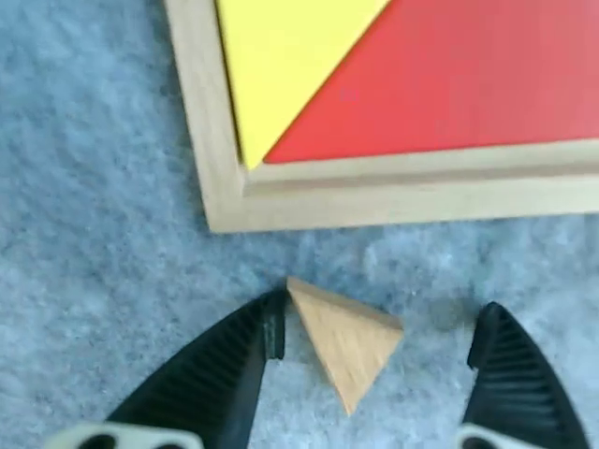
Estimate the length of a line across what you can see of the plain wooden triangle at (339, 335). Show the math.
Real size ~ 2.1 cm
Edge pixels: (314, 348), (384, 313)
Size in the image = sqrt((384 - 314)**2 + (348 - 313)**2) = 78 px
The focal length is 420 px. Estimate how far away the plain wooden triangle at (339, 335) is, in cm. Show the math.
Depth = focal length * real size / size in the image = 420 * 2.1 / 78 = 11.3 cm
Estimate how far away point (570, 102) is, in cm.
8.7
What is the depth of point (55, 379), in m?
0.13
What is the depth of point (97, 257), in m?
0.11
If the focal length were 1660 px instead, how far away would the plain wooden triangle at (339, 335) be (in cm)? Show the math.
Depth = focal length * real size / size in the image = 1660 * 2.1 / 78 = 44.7 cm
